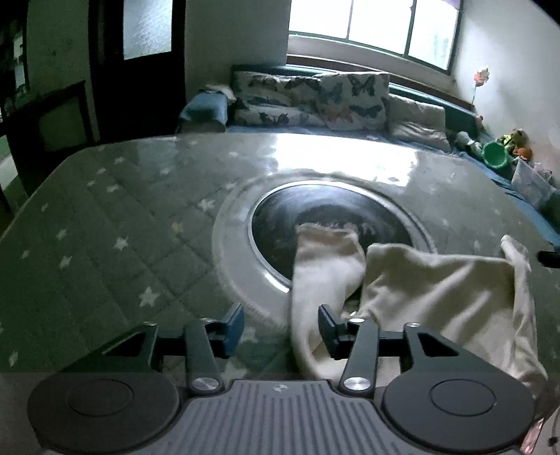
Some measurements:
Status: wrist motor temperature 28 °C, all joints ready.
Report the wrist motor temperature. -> 28 °C
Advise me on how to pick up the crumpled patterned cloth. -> Pinch a raised fold and lift gently
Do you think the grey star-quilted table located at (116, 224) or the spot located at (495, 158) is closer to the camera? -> grey star-quilted table
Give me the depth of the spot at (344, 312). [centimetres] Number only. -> 23.9
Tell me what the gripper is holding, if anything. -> Nothing; its fingers are open
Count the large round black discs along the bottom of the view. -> There are two large round black discs.
